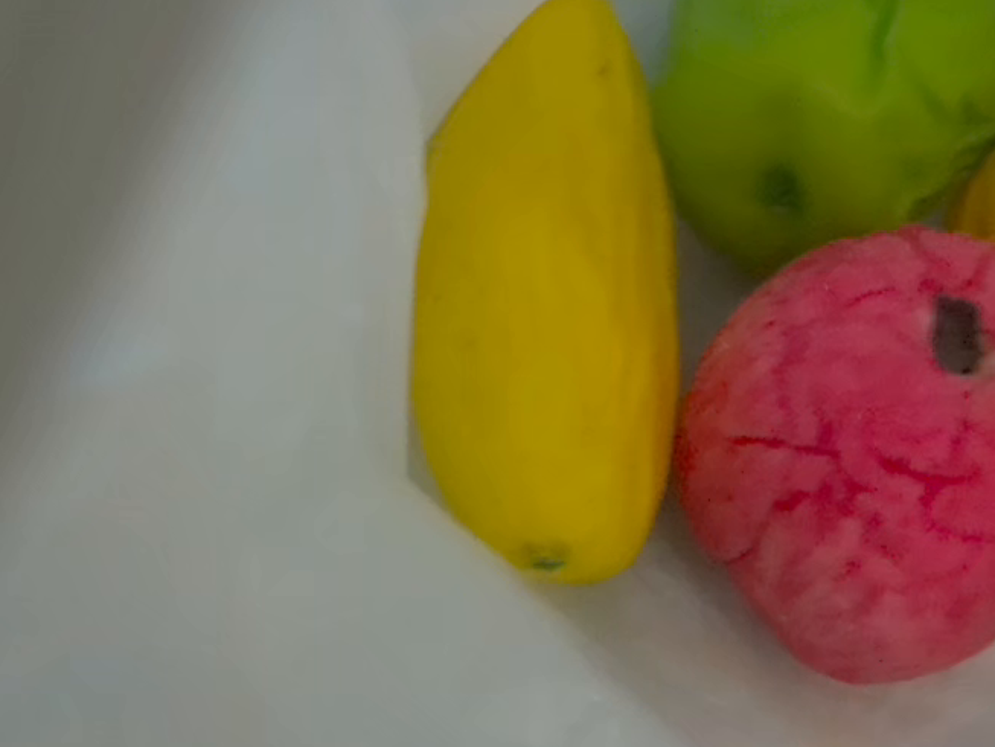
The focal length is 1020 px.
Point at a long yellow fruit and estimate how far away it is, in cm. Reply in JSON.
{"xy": [550, 224], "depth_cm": 18.7}
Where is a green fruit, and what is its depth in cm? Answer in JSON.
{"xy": [844, 34], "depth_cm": 19.0}
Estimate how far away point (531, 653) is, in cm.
20.1
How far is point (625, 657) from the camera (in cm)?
20.1
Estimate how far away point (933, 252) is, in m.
0.17
